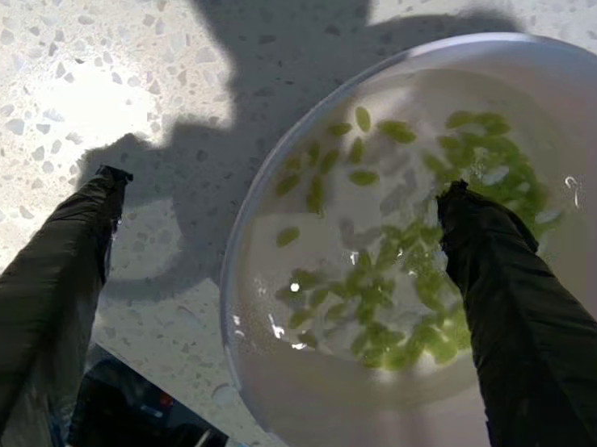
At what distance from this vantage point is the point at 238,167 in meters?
0.162

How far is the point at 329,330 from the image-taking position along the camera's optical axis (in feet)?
0.514

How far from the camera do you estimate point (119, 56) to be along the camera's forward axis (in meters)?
0.142

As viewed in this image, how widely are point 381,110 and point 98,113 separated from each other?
0.079 meters

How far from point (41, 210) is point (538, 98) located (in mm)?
141

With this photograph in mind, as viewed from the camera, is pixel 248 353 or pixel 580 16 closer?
pixel 248 353

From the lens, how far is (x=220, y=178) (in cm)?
16.2

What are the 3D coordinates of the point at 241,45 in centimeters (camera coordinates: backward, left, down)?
(-15.1, 1.6, -5.1)

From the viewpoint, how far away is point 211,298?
17.5 cm

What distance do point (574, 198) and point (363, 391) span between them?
0.079m

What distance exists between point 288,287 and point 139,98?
69 millimetres

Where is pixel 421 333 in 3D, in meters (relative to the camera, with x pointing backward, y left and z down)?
(-0.160, -0.035, 0.032)

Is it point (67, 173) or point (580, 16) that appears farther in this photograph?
point (580, 16)

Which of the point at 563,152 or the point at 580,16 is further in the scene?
the point at 580,16

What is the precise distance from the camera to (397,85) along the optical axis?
5.75 inches

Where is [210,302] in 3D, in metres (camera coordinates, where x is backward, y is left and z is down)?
(-0.175, 0.030, 0.026)

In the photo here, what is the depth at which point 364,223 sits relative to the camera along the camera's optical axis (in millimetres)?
153

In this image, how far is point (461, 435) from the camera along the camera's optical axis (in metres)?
0.152

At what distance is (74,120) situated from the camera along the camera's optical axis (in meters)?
0.144

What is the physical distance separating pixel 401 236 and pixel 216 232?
0.056 metres
